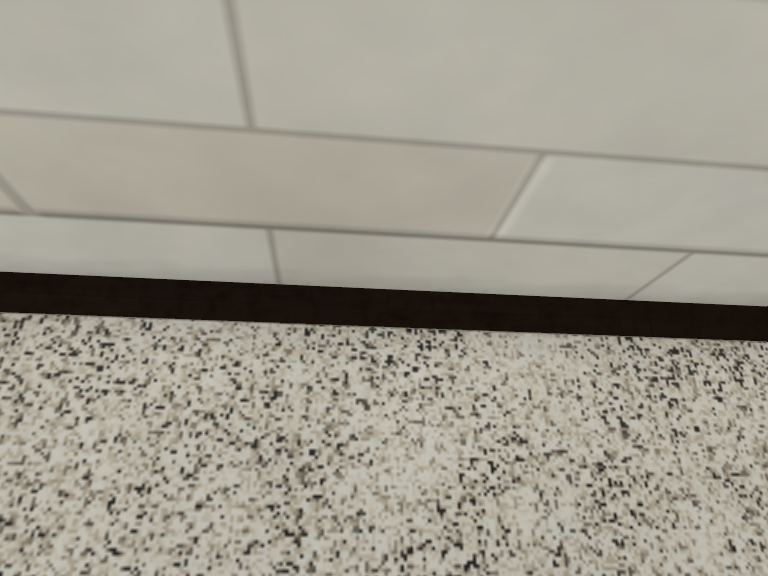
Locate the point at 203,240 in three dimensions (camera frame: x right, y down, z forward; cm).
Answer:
(-9.2, -2.4, 26.8)

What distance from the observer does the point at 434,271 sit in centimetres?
30.1

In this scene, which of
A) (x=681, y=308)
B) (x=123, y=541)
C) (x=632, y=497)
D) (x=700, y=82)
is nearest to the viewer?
(x=700, y=82)

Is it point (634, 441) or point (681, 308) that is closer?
point (634, 441)

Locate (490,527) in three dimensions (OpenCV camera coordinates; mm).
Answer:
(58, 131, 287)

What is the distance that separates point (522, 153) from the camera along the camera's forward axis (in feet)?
0.668

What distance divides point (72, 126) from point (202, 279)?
133 millimetres

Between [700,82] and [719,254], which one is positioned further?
[719,254]

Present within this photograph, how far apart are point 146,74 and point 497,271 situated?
203mm

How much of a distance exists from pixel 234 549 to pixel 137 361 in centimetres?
11.7

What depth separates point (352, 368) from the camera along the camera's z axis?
0.314 metres

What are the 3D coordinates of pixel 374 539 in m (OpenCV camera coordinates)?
(-0.005, 0.133, 0.278)

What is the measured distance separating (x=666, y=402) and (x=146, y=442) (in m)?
0.308

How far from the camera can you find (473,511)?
28.9 cm

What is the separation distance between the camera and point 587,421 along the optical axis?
1.040ft

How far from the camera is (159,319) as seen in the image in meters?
0.313

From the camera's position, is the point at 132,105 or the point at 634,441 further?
the point at 634,441

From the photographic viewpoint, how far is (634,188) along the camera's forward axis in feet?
0.738

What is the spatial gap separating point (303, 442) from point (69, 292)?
1.181 metres

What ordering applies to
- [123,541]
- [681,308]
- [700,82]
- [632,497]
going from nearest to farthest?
[700,82] < [123,541] < [632,497] < [681,308]

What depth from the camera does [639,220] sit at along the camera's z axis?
24.9 cm

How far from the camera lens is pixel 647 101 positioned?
0.178 m
